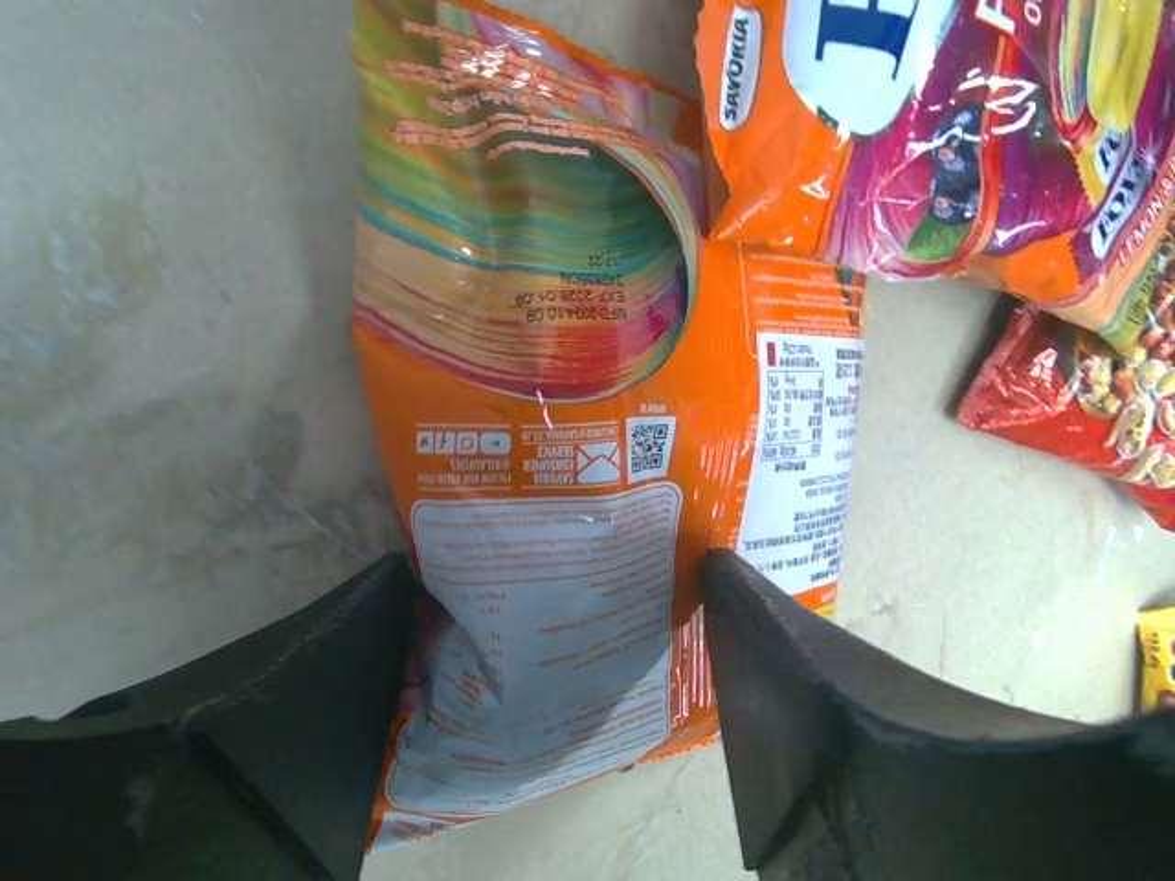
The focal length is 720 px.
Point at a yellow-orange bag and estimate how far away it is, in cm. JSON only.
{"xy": [573, 362], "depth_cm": 11.9}
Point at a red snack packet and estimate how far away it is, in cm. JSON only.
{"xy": [1054, 390], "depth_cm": 21.8}
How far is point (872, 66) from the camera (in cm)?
13.6
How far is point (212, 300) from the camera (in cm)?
12.6
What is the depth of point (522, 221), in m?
0.11
